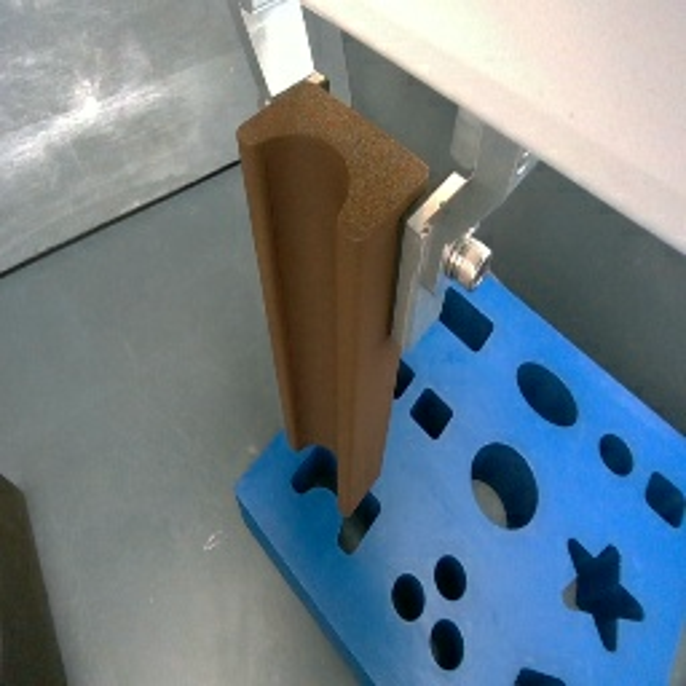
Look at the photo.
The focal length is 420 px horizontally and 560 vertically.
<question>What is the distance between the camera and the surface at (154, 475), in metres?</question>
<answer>The camera is 0.307 metres from the surface at (154, 475).</answer>
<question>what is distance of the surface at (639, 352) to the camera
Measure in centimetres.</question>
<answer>Estimated at 32.6 centimetres.</answer>
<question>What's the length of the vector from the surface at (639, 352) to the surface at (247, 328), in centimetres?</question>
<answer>Somewhere around 31.9 centimetres.</answer>
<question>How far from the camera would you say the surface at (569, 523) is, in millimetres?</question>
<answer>Looks like 256 millimetres.</answer>
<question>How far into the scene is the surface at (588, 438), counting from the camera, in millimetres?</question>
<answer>281 millimetres, roughly.</answer>
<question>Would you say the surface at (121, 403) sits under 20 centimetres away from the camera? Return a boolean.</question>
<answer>False</answer>
